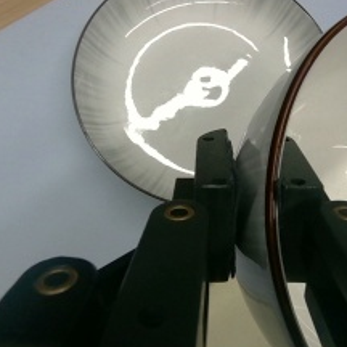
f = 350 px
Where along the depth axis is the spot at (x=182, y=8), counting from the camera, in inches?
Its depth is about 10.5 in.
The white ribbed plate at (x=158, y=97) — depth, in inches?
10.3 in.
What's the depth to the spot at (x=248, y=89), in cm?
That's 26.3 cm.
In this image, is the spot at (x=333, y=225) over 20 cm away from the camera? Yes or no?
no
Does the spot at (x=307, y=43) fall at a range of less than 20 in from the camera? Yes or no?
yes
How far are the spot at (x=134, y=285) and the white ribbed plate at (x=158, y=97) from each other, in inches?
That's roughly 8.6 in.
